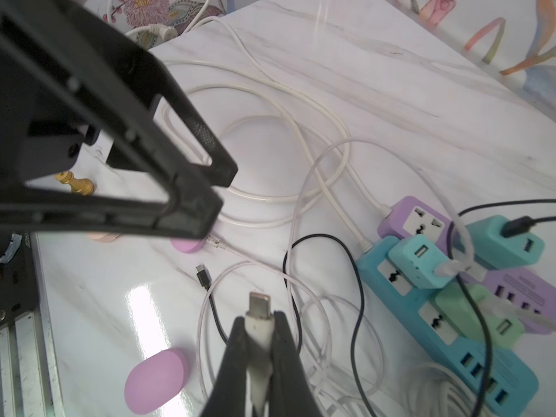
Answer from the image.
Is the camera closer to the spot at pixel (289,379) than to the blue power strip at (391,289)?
yes
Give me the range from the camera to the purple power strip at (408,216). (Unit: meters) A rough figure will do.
I'd say 0.28 meters.
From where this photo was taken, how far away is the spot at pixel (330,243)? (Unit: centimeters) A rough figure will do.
It's 30 centimeters away.
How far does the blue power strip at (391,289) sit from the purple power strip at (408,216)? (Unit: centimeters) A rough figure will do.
~8 centimeters
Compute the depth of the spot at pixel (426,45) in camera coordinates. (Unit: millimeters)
Around 431 millimeters.
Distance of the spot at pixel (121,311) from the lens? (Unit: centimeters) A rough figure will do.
It's about 25 centimeters away.
